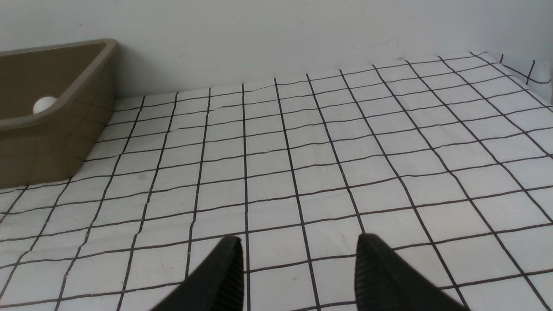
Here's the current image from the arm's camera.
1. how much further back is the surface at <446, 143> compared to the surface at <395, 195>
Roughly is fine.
6 cm
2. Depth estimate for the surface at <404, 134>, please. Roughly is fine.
42 cm
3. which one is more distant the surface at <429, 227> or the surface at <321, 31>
the surface at <321, 31>
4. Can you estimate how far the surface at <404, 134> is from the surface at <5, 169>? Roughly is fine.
42 cm
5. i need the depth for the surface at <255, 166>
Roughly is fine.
41 cm
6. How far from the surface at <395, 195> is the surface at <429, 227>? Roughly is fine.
4 cm
